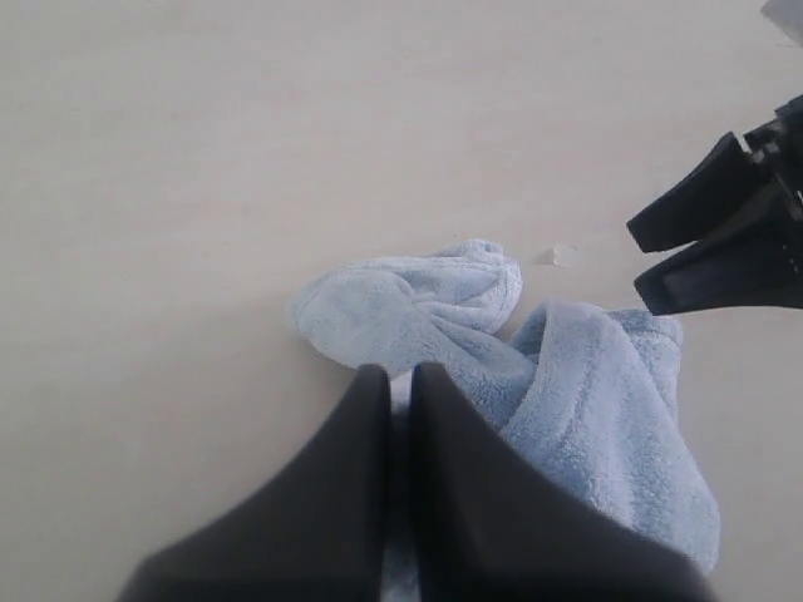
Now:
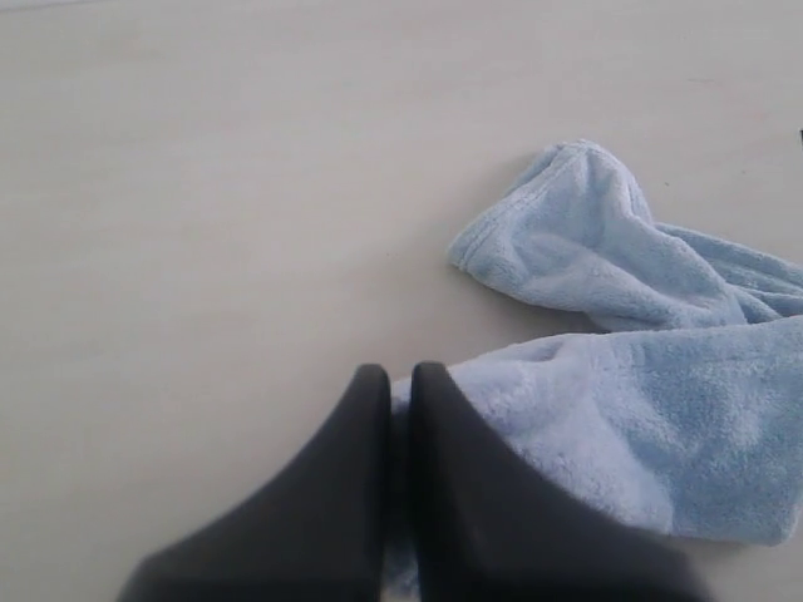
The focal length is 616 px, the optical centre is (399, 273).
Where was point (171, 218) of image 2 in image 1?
[232, 197]
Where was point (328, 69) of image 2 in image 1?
[388, 39]
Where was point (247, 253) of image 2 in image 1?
[307, 233]
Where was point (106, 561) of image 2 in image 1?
[174, 539]
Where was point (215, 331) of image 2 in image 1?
[276, 313]
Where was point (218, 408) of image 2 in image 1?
[281, 390]
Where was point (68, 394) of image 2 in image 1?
[136, 373]
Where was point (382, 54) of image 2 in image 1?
[444, 21]
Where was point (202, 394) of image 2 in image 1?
[265, 376]
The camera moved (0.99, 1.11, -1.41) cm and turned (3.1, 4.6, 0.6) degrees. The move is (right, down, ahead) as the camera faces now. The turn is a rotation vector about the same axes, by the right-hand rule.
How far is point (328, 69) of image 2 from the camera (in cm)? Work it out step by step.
Same point in image 1: (388, 39)
Lens distortion: small
Corrected for the turn = (388, 39) rotated by (-3.1, -4.6, -0.6) degrees = (337, 76)
Parallax in x = 337 - 328 = 9 px, too small to triangulate
Depth by eye ≈ 59.8 cm
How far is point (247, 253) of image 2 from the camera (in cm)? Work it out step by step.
Same point in image 1: (307, 233)
Lens distortion: small
Corrected for the turn = (307, 233) rotated by (-3.1, -4.6, -0.6) degrees = (256, 267)
Parallax in y = 267 - 253 = 14 px
Pixels from centre = 267 - 273 = -6 px
Depth = (focal length * move down - pixels from centre * move ahead) / parallax = (616 * 1.11 - (-6) * (-1.41)) / 14 = (683.76 - 8.46) / 14 = 675.3 / 14 = 48.2 cm
